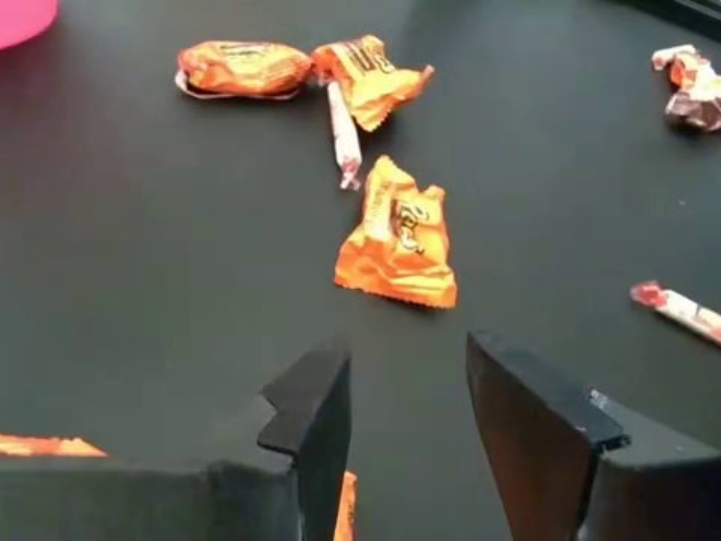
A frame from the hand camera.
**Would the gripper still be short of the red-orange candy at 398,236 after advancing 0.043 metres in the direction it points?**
Yes

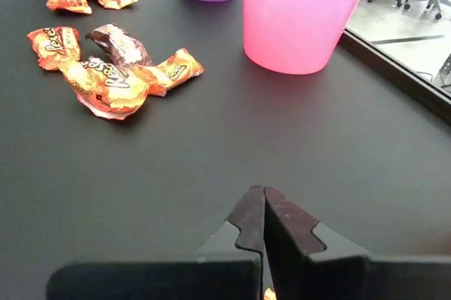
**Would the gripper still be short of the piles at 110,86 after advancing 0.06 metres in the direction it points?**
Yes

